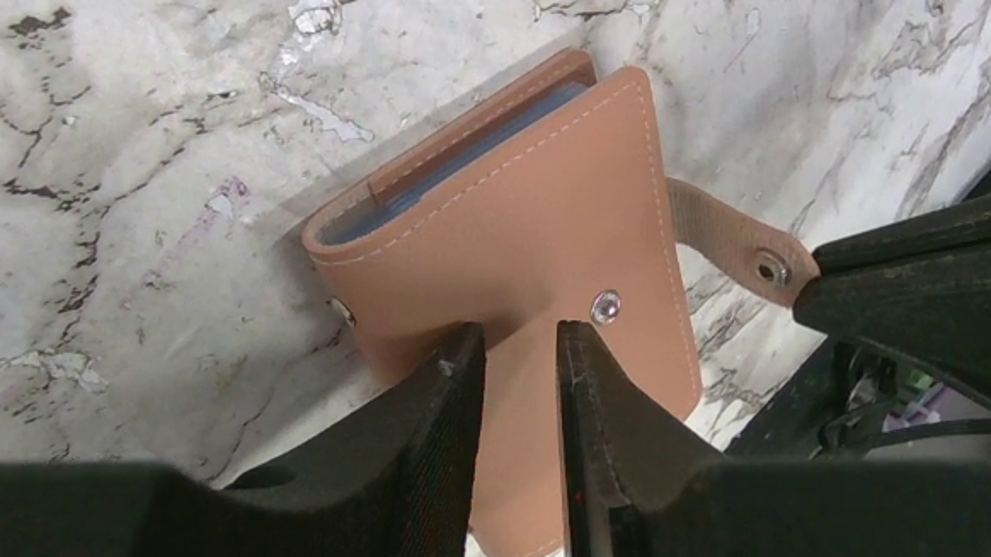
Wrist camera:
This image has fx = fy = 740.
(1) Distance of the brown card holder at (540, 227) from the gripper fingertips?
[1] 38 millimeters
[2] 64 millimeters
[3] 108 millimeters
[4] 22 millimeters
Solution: 4
